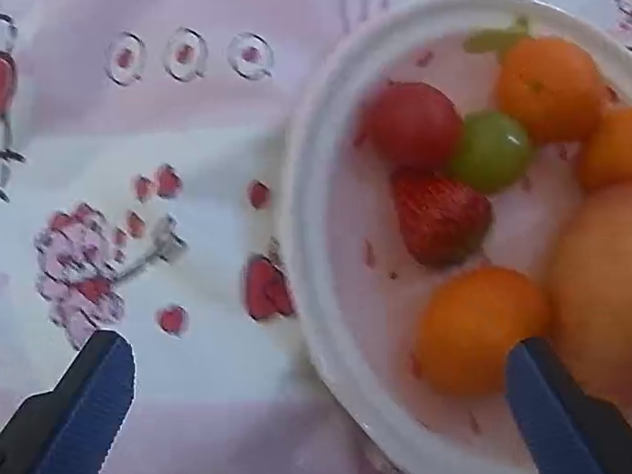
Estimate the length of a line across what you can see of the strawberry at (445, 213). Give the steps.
Real size ≈ 3.1 cm
Edge pixels: (398, 222), (490, 205)
Size in pixels = sqrt((490 - 398)^2 + (222 - 205)^2) = 94 px
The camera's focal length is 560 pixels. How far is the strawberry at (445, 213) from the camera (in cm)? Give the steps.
Depth = focal length * real size / size in pixels = 560 * 3.1 / 94 = 18.5 cm
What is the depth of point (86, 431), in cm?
8.5
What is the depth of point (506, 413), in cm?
18.1
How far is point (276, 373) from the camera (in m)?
0.16
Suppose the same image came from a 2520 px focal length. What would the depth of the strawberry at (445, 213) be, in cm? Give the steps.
Depth = focal length * real size / size in pixels = 2520 * 3.1 / 94 = 83.1 cm
